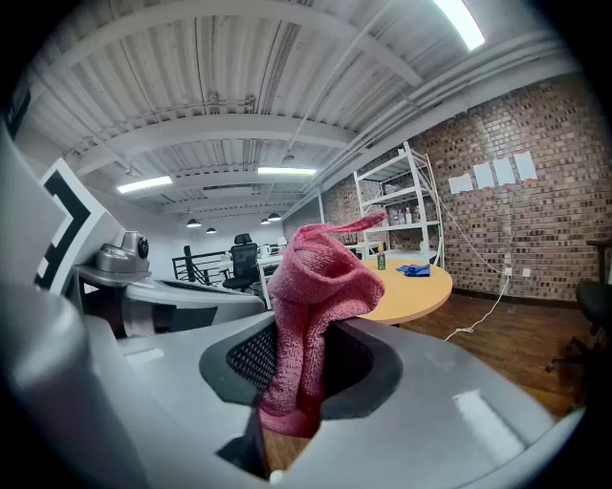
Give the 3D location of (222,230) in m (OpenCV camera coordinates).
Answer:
(-3.064, -0.416, 4.924)

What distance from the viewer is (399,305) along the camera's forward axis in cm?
44.9

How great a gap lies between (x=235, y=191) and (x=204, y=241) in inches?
92.18

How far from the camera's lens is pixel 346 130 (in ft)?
7.524

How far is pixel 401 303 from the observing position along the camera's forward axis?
1.497ft

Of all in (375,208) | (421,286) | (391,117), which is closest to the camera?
(421,286)

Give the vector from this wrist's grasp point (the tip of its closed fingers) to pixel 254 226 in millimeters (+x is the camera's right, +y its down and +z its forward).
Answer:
(-1922, -633, 5266)

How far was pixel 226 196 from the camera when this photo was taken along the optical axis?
13.206 feet

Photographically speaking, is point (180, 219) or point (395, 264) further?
point (180, 219)

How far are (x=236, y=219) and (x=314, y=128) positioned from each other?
426.2cm

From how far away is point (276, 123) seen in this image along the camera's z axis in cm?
179.2

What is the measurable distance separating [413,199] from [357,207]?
1.337m

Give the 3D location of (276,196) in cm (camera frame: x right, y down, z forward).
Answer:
(-101.7, -165.6, 504.5)

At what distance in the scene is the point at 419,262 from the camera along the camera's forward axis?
90.4 cm

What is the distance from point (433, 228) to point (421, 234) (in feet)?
0.720

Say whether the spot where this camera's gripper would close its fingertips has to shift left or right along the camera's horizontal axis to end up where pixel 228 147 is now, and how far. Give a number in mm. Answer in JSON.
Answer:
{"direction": "left", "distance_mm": 1507}

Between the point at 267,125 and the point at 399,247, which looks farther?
the point at 399,247

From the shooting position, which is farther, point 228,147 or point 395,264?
point 228,147

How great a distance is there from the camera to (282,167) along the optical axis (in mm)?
2518

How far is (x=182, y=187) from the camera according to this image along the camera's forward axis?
284.6 centimetres

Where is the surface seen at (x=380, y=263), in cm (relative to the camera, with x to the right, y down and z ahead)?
(51.0, 14.5, 90.9)

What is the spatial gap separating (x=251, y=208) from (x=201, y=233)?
2078 mm

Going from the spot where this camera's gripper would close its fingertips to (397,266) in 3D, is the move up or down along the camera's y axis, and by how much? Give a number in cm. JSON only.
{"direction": "down", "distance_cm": 12.5}

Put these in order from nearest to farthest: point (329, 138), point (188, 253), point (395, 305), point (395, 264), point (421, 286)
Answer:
point (395, 305)
point (421, 286)
point (395, 264)
point (329, 138)
point (188, 253)

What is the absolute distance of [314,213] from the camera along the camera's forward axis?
5.036 m

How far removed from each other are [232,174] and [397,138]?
3666 mm

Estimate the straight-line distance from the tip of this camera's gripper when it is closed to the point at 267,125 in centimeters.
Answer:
246.1
